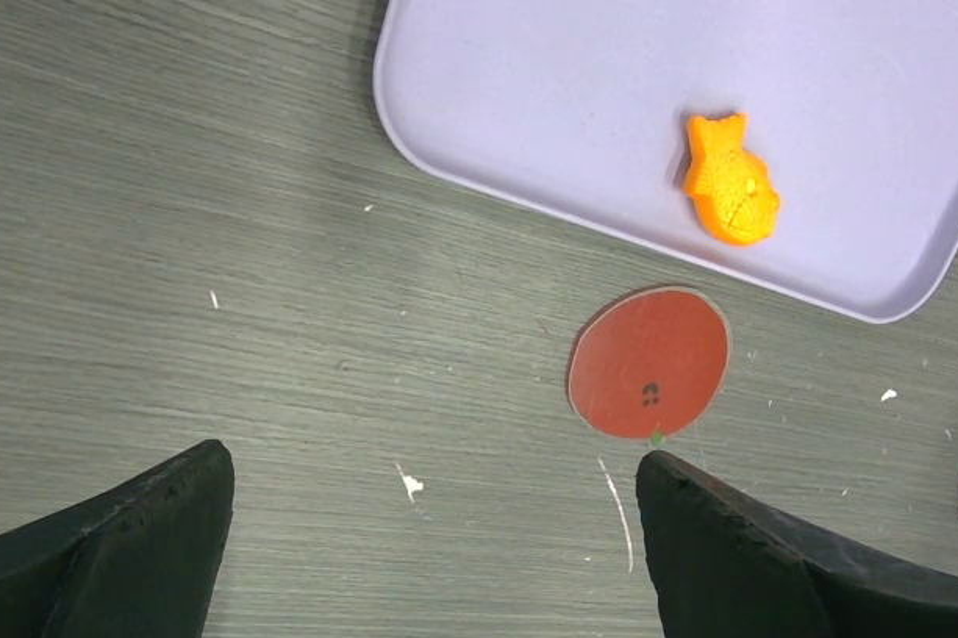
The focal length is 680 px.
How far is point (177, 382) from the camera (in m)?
0.269
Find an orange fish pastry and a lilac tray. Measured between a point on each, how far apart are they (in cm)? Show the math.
Orange fish pastry: pixel (729, 177), depth ≈ 28.4 cm
Lilac tray: pixel (530, 94), depth ≈ 26.5 cm
Difference across the image ≈ 9.1 cm
Depth difference = 28.4 - 26.5 = 1.9 cm
Distance = sqrt(difference across the image^2 + depth difference^2) = sqrt(9.1^2 + 1.9^2) = 9.3 cm
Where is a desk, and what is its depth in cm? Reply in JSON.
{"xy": [14, 235], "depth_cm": 23.5}
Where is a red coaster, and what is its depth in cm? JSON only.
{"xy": [649, 363], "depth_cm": 32.8}
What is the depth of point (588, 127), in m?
0.276
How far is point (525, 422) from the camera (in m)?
0.320
